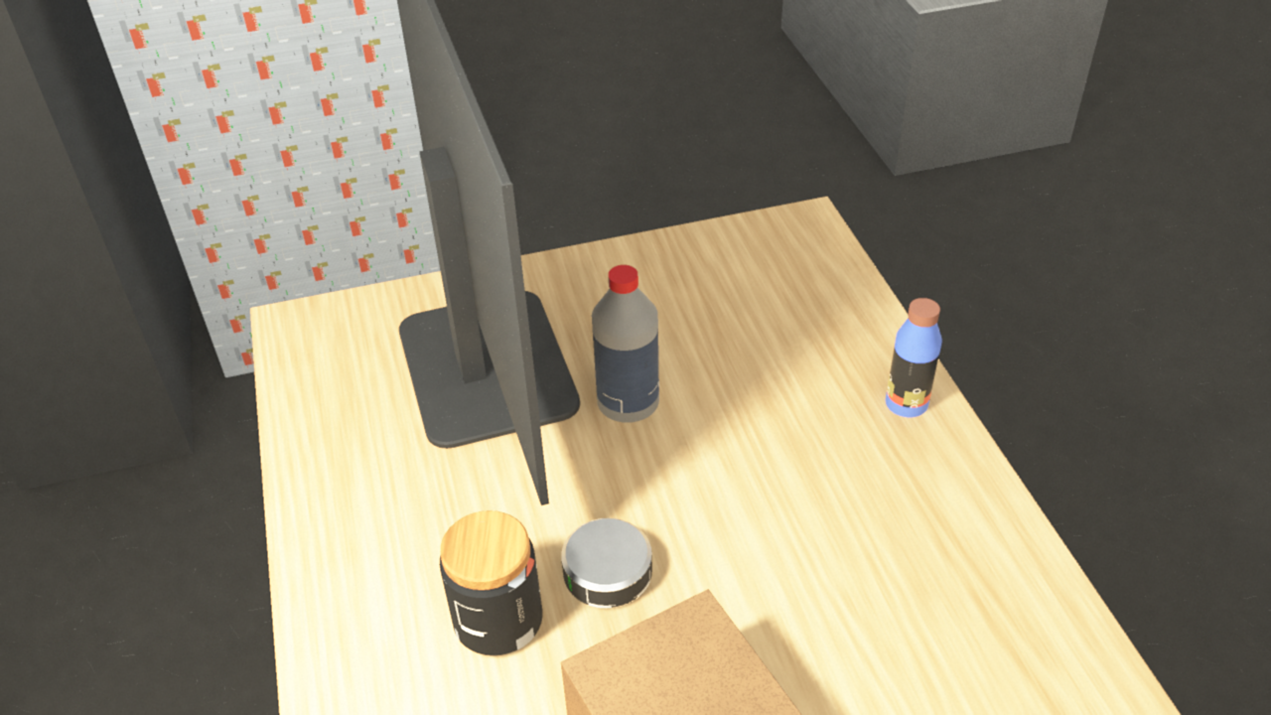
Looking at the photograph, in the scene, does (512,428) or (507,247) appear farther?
(512,428)

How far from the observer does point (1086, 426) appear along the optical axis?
2104 millimetres

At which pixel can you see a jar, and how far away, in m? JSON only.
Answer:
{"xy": [491, 583], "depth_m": 1.005}

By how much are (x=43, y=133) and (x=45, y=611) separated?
751 mm

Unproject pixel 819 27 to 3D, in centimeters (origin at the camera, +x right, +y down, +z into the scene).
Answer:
(44.6, -80.0, 289.7)

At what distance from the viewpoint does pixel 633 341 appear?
120.5 centimetres

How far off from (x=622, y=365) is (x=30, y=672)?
1157mm

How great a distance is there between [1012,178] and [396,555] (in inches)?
75.54

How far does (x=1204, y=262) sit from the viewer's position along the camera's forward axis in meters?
2.421

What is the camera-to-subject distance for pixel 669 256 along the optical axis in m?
1.489

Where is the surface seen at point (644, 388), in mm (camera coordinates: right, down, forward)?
(10, 33, 1258)

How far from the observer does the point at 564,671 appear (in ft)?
3.192

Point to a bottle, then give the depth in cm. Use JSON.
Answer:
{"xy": [915, 359], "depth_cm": 122.3}

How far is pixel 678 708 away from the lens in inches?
36.98

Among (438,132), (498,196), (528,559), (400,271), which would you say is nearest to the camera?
(498,196)

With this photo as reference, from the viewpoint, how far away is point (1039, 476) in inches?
79.72

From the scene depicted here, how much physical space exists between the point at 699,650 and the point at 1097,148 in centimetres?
213.5

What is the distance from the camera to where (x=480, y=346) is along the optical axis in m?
1.291

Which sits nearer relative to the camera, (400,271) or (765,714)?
(765,714)
